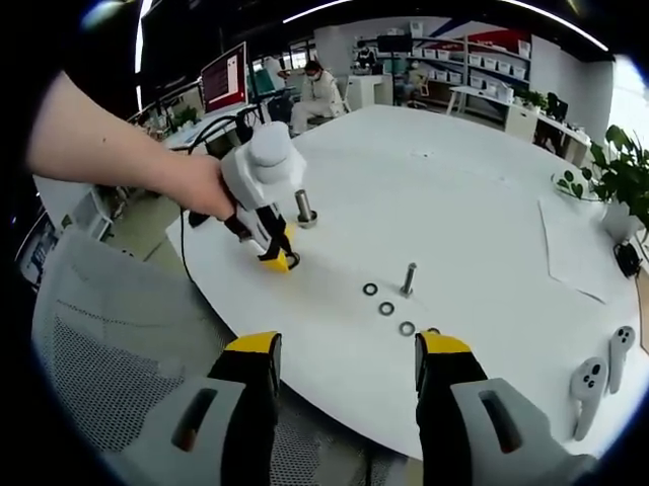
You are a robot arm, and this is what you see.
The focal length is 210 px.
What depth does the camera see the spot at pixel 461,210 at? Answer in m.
0.360 m

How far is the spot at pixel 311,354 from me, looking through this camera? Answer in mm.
224 mm

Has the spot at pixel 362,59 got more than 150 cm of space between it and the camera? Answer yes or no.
yes

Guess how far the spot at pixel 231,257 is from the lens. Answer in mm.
349 mm

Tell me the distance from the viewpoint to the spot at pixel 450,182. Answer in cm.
42.4 cm

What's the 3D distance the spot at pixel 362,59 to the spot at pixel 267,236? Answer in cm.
542.8 cm

